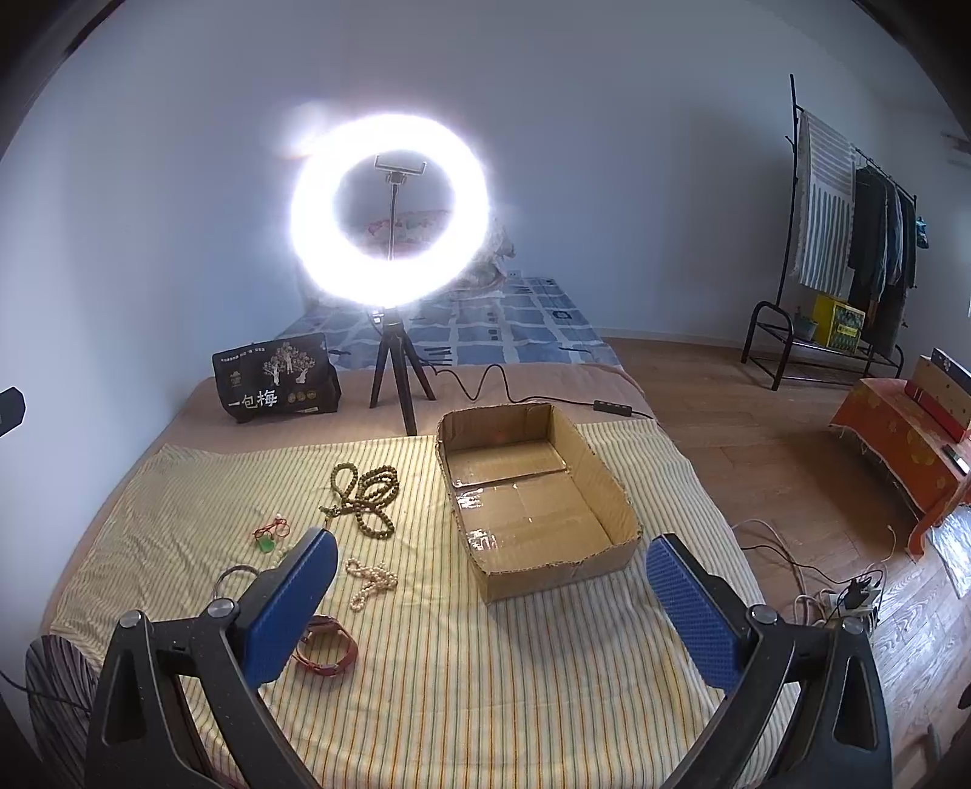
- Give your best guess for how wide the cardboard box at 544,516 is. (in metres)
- I'd say 0.185 m.
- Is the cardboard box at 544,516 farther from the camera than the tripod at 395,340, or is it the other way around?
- The tripod is further away.
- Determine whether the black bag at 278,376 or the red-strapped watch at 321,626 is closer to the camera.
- The red-strapped watch is nearer the lens.
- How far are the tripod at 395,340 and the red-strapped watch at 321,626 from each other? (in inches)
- ~16.2 in
